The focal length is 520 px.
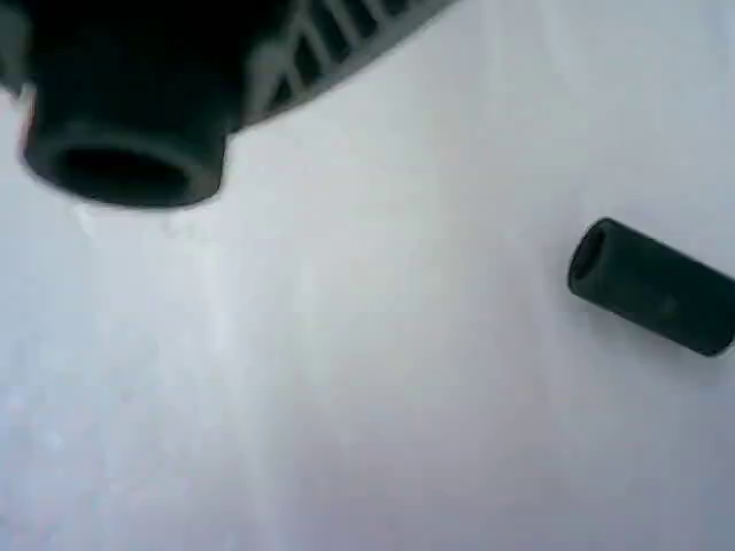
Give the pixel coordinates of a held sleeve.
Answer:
[121,155]

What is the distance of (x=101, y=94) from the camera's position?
0.202 ft
